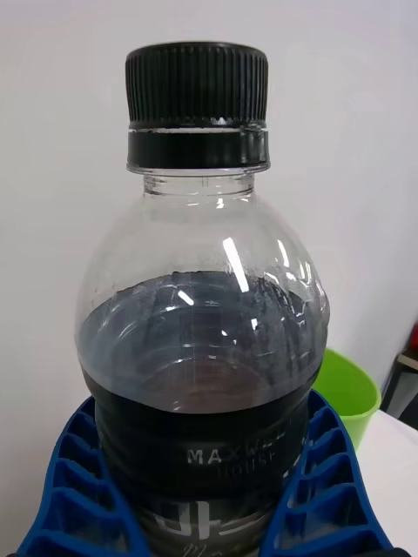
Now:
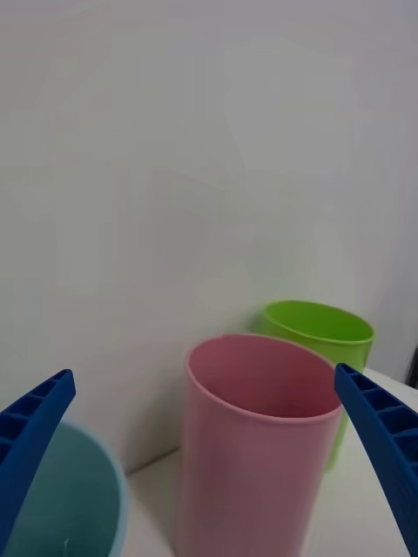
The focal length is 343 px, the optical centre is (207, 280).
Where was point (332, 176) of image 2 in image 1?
[328, 180]
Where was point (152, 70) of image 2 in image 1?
out of view
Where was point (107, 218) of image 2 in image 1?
out of view
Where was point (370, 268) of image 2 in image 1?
[361, 285]
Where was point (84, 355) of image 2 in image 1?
out of view
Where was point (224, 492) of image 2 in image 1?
out of view
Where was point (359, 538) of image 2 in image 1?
out of view
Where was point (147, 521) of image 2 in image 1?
out of view
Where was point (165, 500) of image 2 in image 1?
out of view
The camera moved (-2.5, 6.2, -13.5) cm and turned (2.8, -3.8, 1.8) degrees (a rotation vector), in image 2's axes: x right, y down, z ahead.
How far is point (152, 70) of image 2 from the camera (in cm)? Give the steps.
Same point in image 1: out of view, so can't triangulate
Depth by eye ≈ 33.2 cm
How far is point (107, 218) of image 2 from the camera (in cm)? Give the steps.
Same point in image 1: out of view, so can't triangulate
Depth by eye ≈ 34.4 cm
